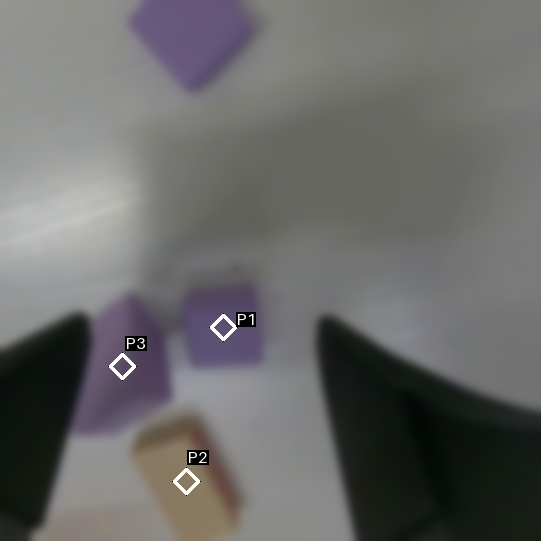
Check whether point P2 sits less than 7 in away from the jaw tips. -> yes
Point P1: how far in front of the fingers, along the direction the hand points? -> 0.5 in
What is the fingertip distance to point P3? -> 1.4 in
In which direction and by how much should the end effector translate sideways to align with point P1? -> right by 0.3 in
